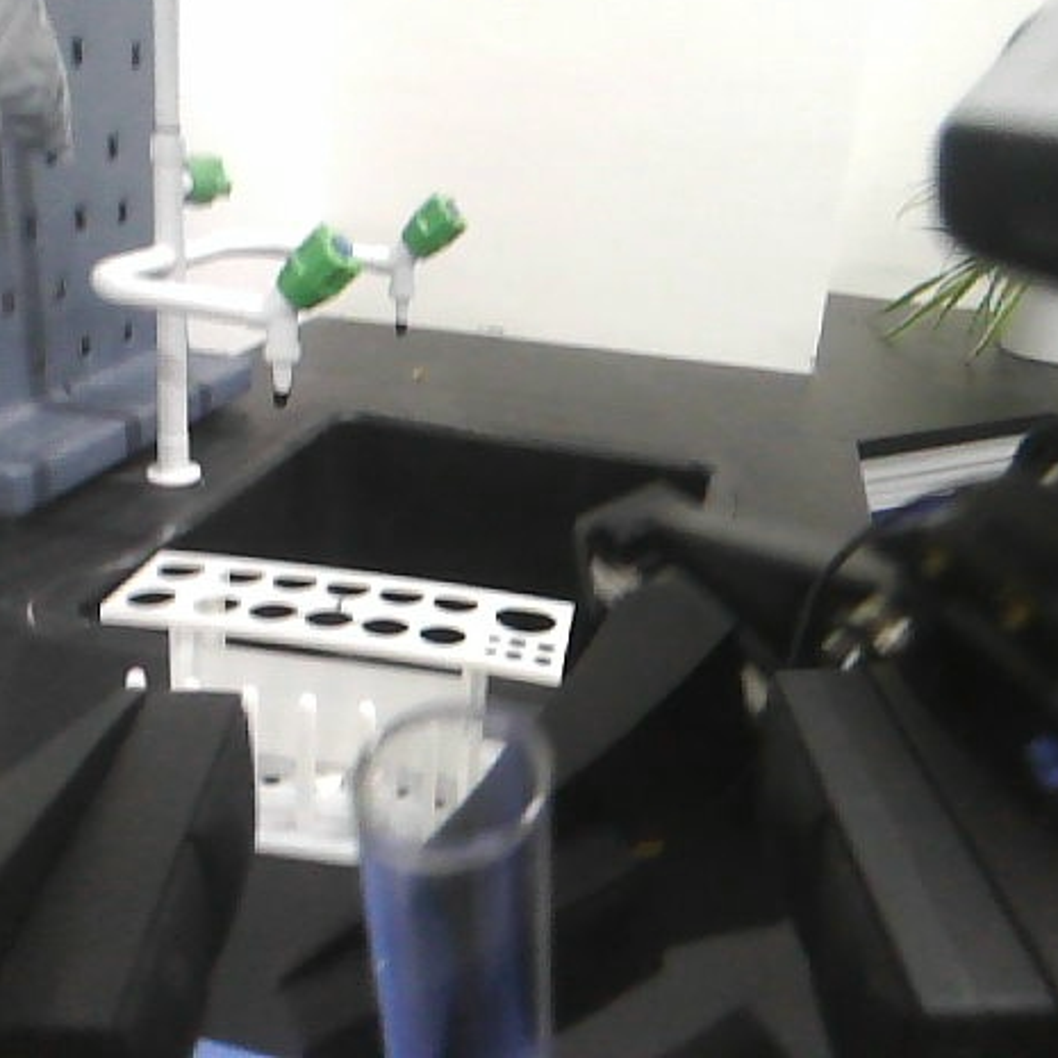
1. For my lab report, what is the width of the green-tipped tap seen at (x=301, y=271) (m)? A rough figure will do. Just the number.
0.04
2. Which has more distance from the camera: the green-tipped tap seen at (x=301, y=271) or the black sink seen at (x=428, y=499)?
black sink
3. Distance from the black sink seen at (x=428, y=499) to the white rack seen at (x=335, y=615) (m)? A rough figure will do. Just the number.
0.62
